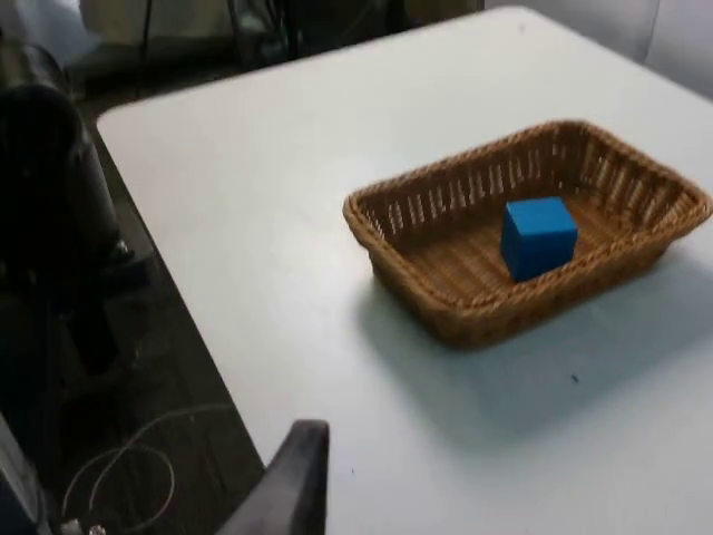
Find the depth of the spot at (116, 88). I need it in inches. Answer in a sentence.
Along the camera's viewing axis, the spot at (116, 88) is 96.5 inches out.

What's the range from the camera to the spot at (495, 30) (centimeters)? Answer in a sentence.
Looking through the camera, the spot at (495, 30) is about 106.0 centimeters away.

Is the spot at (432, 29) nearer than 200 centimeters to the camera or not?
Yes.

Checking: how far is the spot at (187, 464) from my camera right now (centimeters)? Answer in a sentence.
The depth of the spot at (187, 464) is 139.7 centimeters.

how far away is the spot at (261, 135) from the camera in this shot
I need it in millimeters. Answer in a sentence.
The spot at (261, 135) lies at roughly 842 millimeters from the camera.

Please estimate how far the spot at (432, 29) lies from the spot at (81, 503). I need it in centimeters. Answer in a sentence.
The spot at (432, 29) and the spot at (81, 503) sit about 108.7 centimeters from each other.

